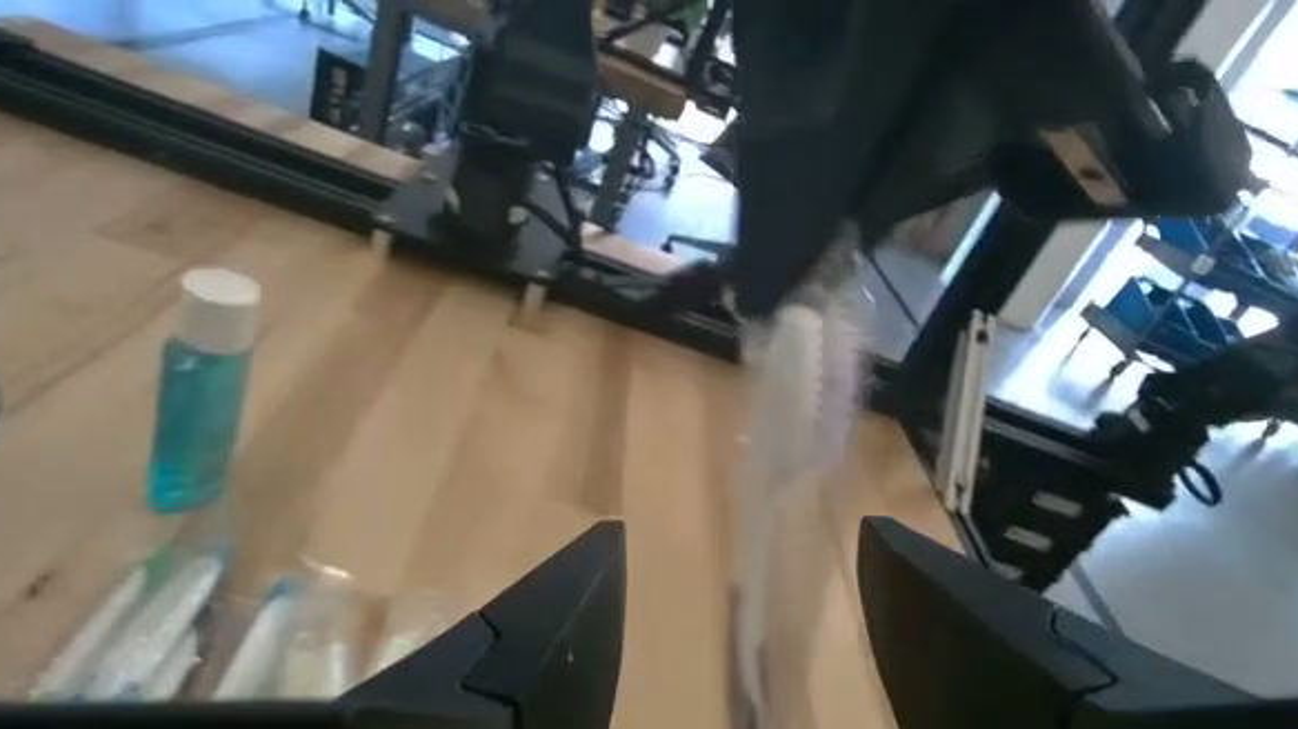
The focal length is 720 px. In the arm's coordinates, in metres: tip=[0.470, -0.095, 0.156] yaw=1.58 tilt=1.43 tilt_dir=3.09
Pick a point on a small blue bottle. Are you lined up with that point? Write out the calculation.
Small blue bottle: pixel (207, 347)
Spot straight below the gripper: below the picture
Offset right in the picture ≈ -0.145 m
Offset up in the picture ≈ 0.127 m
Picture right, in the arm's axes = (cos(yaw), sin(yaw)) = (cos(1.58), sin(1.58)) = (-0.009, 1.000)
Picture up, in the arm's axes = (-sin(yaw), cos(yaw)) = (-1.000, -0.009)
Move = offset right * picture right + offset up * picture up = -0.145 * (-0.009, 1.000) + 0.127 * (-1.000, -0.009) = (-0.126, -0.146) m
New position = tip + move = (0.470, -0.095) + (-0.126, -0.146) = (0.344, -0.241) m
Length of the move = sqrt((-0.126)^2 + (-0.146)^2) = 0.193 m
Lined up (within 0.02 m)? 0.193 >= 0.02, so no
